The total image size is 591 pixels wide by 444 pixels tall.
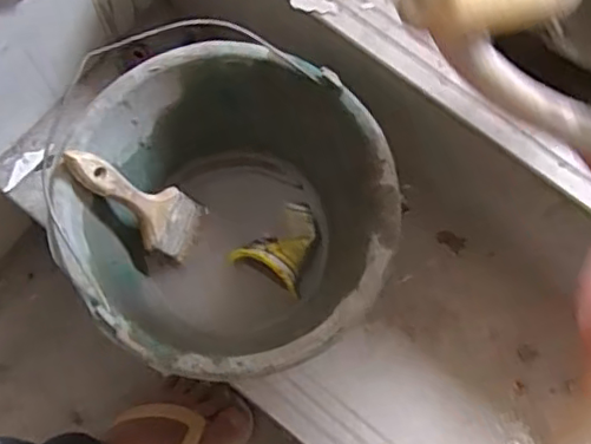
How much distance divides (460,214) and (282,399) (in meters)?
0.27

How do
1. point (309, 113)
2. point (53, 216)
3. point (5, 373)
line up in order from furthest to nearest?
point (5, 373) → point (309, 113) → point (53, 216)

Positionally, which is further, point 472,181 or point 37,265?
point 37,265

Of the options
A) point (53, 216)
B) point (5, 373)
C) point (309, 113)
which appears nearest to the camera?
point (53, 216)

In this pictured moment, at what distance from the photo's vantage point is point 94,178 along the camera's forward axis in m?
0.57

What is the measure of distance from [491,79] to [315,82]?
287 millimetres

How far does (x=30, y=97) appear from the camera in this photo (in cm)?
72.5

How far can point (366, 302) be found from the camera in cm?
54.3

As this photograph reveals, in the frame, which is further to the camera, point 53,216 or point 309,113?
point 309,113

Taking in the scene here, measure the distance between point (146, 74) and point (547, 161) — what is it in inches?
13.45

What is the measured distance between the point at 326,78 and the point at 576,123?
0.979 ft

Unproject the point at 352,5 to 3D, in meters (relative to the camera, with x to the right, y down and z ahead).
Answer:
(0.050, -0.190, 0.625)

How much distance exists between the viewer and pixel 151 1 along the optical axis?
0.75 m

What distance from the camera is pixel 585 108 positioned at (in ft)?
1.05

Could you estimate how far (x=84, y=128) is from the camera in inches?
22.80

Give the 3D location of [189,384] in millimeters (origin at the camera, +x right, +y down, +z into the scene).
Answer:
(-129, 197, 864)

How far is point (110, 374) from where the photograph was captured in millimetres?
869

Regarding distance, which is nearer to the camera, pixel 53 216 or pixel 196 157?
pixel 53 216

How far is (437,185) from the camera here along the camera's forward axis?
2.475 ft

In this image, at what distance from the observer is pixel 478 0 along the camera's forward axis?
296 mm

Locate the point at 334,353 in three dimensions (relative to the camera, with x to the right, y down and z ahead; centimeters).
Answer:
(3.9, 13.1, 71.0)

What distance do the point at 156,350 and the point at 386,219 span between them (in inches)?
8.04

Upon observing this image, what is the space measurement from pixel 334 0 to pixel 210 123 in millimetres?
158
